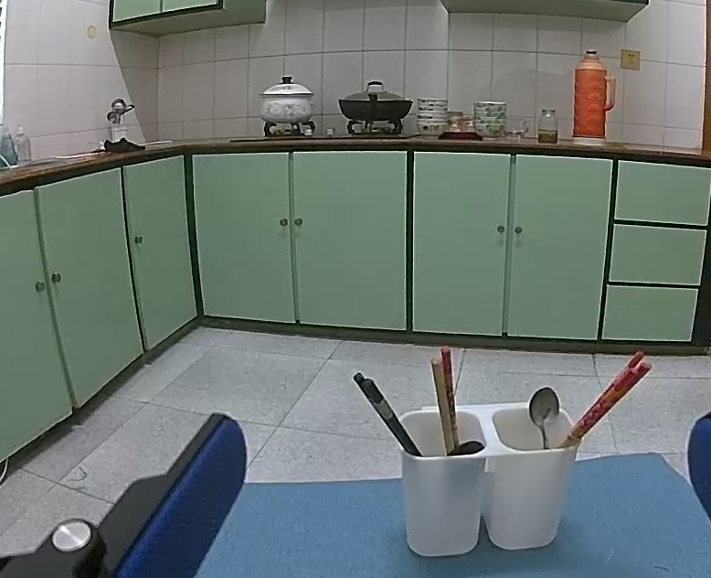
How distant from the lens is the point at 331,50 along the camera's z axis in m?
2.490

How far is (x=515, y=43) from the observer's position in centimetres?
224.8

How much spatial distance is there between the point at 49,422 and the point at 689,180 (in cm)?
228.3

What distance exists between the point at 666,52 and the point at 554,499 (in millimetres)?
2355

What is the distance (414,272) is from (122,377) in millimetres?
1186

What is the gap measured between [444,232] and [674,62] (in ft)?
4.387

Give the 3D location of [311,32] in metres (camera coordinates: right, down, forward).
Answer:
(-0.251, -1.210, 2.491)

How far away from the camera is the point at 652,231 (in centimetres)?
181.1

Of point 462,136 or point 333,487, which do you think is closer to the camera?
point 333,487

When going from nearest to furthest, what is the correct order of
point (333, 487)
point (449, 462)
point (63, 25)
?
point (449, 462), point (333, 487), point (63, 25)

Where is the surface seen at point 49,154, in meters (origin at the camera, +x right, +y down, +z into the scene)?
(-1.318, -0.536, 2.077)

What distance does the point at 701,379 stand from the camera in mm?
1726

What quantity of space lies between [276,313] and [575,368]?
3.992ft

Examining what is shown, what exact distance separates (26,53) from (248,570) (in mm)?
2195

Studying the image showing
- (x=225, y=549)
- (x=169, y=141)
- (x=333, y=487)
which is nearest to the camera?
(x=225, y=549)

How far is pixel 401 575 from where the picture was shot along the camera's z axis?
45.1cm

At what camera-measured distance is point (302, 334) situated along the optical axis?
2.348m

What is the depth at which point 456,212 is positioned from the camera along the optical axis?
6.561ft

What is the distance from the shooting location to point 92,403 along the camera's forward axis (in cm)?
177.1

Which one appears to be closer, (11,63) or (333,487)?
(333,487)

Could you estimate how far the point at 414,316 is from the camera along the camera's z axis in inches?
85.65

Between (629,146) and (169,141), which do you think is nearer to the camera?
(629,146)

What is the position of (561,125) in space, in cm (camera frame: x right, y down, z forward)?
(89.2, -72.5, 228.5)
